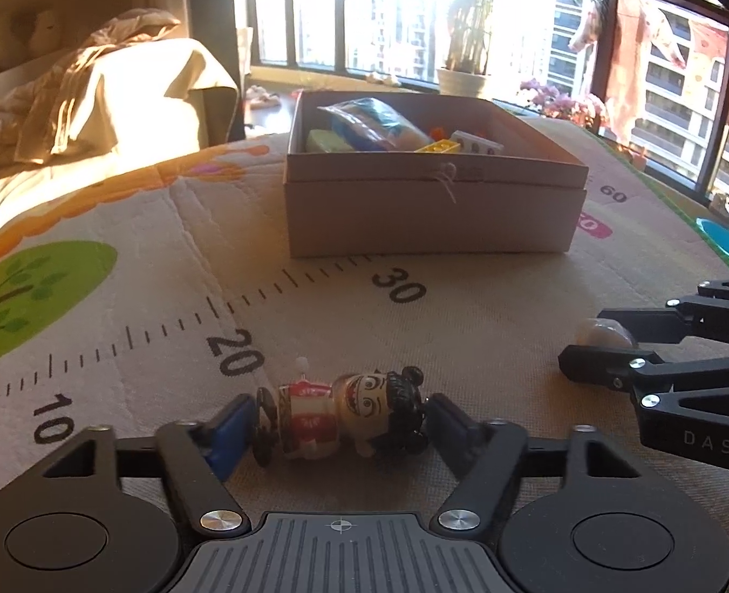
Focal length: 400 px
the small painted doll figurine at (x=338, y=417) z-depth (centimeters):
13
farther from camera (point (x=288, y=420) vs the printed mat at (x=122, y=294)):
printed mat at (x=122, y=294)
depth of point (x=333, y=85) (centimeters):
283
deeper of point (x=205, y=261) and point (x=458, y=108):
point (x=458, y=108)
